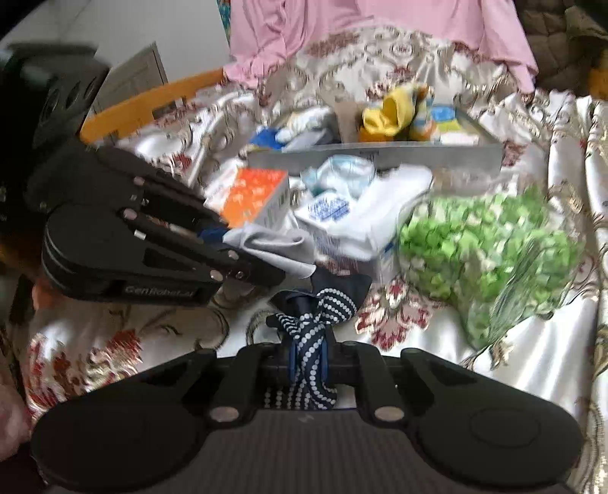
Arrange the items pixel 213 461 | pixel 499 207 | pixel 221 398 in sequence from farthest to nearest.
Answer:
1. pixel 499 207
2. pixel 221 398
3. pixel 213 461

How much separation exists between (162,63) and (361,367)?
1796mm

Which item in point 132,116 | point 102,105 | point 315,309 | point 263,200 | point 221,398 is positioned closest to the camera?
point 221,398

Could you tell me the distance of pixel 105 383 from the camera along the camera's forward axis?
0.502ft

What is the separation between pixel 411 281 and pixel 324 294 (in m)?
0.089

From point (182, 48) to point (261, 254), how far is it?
5.191 ft

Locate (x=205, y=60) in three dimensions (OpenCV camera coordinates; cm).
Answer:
(-51.6, -103.5, 109.0)

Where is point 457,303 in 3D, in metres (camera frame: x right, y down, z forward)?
(0.106, 0.027, 0.179)

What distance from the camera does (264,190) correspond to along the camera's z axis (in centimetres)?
27.1

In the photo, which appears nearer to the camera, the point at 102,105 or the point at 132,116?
the point at 132,116

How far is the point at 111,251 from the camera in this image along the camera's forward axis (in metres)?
0.089

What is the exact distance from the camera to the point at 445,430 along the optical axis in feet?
0.151

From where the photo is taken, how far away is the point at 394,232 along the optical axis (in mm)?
200

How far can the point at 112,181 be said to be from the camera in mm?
121

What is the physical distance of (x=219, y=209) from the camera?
0.252 meters

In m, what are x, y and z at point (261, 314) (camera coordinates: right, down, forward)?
(-0.032, 0.035, 0.197)

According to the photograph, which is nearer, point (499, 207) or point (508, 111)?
point (499, 207)

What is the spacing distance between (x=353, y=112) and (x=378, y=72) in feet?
0.948

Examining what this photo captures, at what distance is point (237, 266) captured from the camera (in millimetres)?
154

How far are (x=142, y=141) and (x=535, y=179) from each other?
0.572 metres

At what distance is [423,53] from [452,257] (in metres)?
0.590

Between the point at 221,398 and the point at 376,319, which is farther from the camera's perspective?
the point at 376,319

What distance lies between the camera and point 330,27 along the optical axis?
2.613 ft
